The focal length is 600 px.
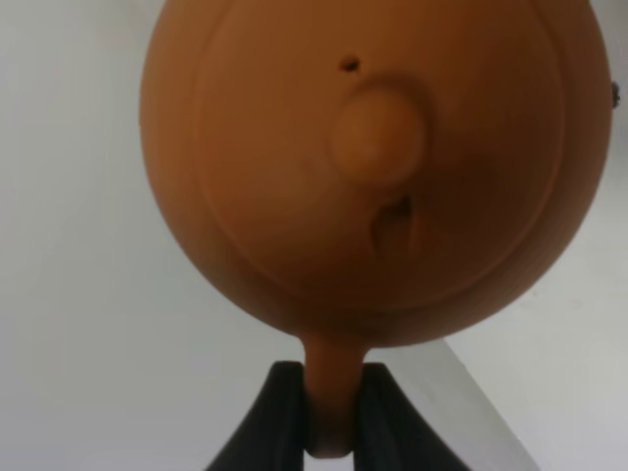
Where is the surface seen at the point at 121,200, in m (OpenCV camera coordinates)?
(-0.127, -0.021, 0.398)

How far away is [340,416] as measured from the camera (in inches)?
3.88

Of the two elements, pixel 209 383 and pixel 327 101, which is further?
pixel 209 383

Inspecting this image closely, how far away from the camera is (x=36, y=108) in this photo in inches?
14.64

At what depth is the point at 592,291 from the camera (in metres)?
0.235

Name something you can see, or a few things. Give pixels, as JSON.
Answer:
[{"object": "brown teapot", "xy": [373, 167]}]

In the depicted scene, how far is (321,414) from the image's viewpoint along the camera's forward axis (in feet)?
0.324

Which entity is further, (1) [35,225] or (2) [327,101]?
(1) [35,225]

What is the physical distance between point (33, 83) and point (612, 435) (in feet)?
1.236

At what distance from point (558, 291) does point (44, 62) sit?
32.2 cm

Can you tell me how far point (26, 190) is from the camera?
0.371 m

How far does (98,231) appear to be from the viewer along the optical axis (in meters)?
0.392

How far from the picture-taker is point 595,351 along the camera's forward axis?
26.0 cm

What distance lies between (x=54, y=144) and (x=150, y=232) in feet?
0.264

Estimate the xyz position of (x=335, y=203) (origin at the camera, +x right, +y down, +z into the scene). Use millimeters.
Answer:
(3, -4, 83)

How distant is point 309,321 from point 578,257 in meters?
0.169

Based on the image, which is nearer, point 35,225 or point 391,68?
point 391,68

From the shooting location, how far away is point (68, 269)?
384 mm
